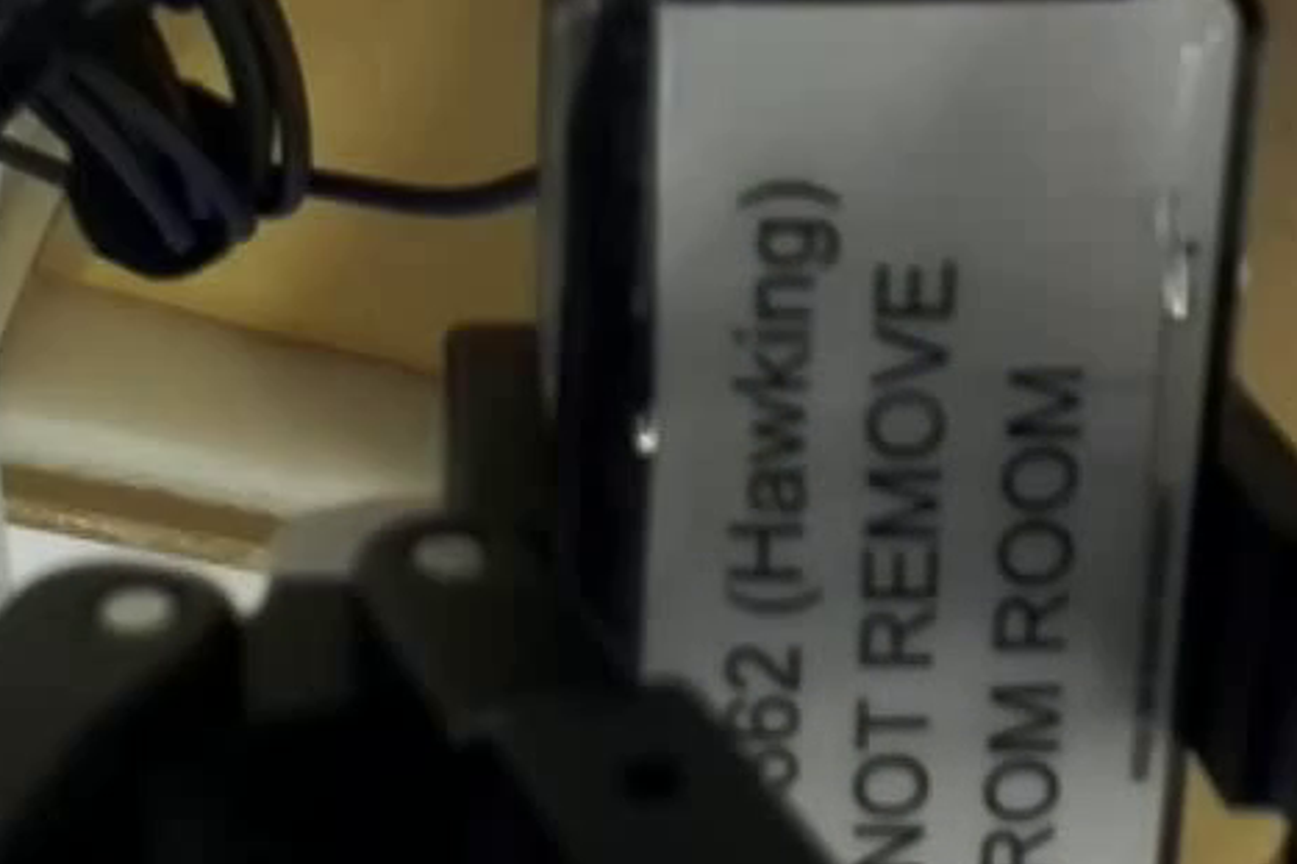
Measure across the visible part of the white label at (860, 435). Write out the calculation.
Real size ≈ 3.9 cm
Edge pixels: (656, 430), (1197, 445)
Size in the image = √((1197 − 656)² + (445 − 430)²) = 541 px
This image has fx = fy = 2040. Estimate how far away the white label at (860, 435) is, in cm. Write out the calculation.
Distance = focal length × real size ÷ size in the image = 2040 × 3.9 ÷ 541 = 14.7 cm
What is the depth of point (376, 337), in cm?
40.0
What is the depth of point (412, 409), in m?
0.397
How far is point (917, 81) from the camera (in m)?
0.140
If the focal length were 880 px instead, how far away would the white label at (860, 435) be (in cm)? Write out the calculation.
Distance = focal length × real size ÷ size in the image = 880 × 3.9 ÷ 541 = 6.3 cm
